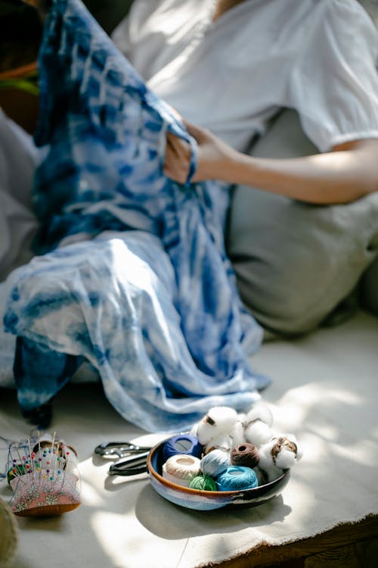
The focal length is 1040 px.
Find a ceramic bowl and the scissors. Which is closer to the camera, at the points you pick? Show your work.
Ceramic bowl: pixel (209, 496), depth ≈ 115.4 cm
Scissors: pixel (127, 457), depth ≈ 127.8 cm
Depths: 115.4 < 127.8
Answer: ceramic bowl
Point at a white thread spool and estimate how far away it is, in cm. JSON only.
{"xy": [181, 469], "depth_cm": 119.1}
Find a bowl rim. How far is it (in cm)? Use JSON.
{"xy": [201, 491], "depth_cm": 115.6}
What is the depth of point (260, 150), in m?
1.692
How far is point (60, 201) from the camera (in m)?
1.624
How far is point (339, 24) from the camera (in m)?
1.608
